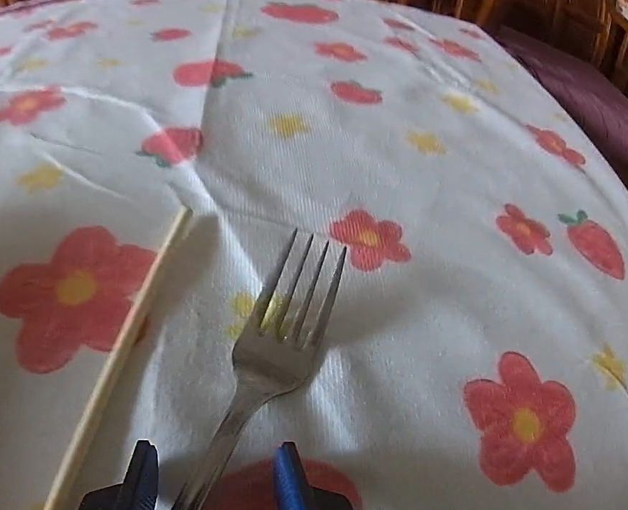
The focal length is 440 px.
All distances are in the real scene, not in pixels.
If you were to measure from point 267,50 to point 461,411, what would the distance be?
0.294 m

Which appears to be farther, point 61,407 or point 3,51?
point 3,51

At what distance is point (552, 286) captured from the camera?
0.648 ft

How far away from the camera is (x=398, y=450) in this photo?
0.131 metres

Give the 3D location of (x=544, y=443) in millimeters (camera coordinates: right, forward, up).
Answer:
(91, 141, -64)

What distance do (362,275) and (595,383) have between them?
4.65 inches

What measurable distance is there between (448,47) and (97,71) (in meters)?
0.336

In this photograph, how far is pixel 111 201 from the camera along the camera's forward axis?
187 mm

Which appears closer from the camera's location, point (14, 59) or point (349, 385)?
point (349, 385)

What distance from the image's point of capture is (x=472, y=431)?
0.458ft

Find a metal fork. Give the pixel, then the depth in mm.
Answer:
[276,337], 150 mm

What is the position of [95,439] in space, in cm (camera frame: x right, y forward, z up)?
(-6.6, 11.5, -5.6)

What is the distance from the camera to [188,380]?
0.441ft

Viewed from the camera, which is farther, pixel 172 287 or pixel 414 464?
pixel 172 287

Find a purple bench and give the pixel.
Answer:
[607, 114]

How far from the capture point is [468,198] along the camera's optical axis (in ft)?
0.750

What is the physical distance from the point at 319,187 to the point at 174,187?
67mm

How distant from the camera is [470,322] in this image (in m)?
0.171

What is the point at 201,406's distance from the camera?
12.9cm

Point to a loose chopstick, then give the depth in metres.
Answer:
(118, 359), 0.133 metres
